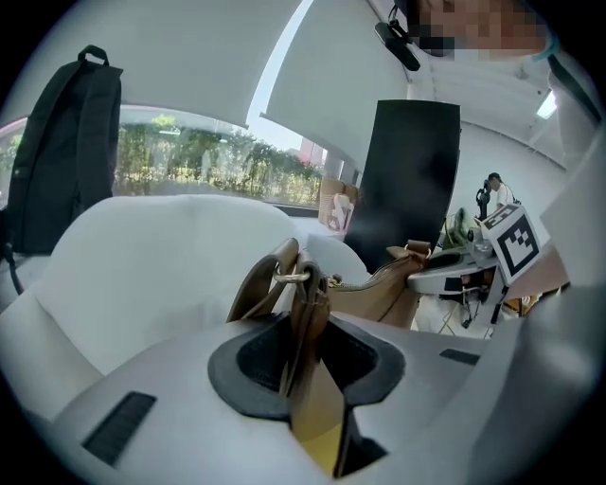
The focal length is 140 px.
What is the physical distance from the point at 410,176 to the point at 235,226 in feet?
1.913

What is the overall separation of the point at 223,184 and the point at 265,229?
0.500 m

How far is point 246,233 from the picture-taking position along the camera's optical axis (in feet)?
0.771

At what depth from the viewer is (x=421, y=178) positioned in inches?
15.74

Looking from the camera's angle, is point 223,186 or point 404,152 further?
point 223,186

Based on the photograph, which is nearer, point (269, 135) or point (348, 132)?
point (269, 135)

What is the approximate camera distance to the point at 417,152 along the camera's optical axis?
1.290 ft

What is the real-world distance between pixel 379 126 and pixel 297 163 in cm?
46.3

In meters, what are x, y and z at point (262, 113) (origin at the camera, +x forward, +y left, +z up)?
(0.417, 0.156, 0.479)

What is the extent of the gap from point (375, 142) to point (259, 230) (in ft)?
1.969

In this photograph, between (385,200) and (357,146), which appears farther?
(357,146)

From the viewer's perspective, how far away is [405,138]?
41.0cm

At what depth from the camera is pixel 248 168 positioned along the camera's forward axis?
60.6 cm

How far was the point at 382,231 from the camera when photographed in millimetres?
521

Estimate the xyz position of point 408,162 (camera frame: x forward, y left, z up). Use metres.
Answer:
(0.422, -0.387, 0.293)

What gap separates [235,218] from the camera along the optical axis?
22.6 centimetres

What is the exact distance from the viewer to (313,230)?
2.014 ft
